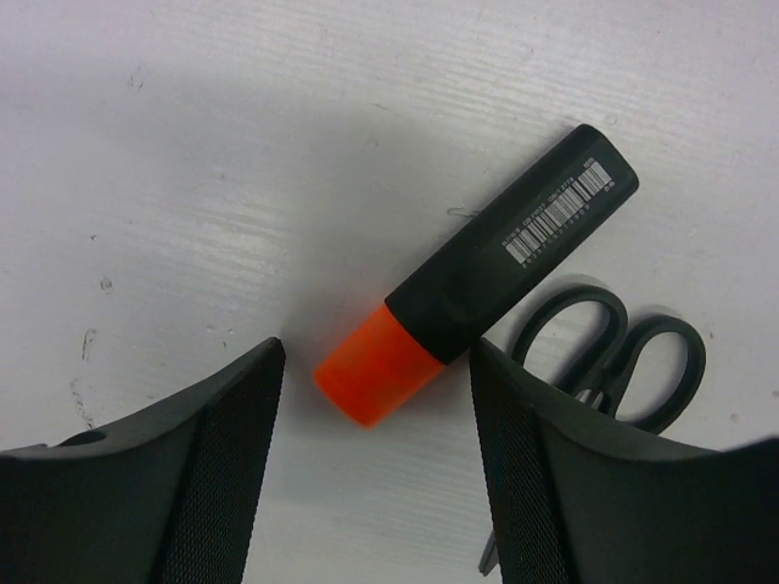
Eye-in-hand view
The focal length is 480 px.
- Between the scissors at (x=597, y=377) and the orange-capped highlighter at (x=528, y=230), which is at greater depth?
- the scissors
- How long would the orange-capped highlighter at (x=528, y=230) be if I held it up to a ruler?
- 4.1 inches
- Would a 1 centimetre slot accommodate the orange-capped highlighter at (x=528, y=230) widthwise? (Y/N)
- N
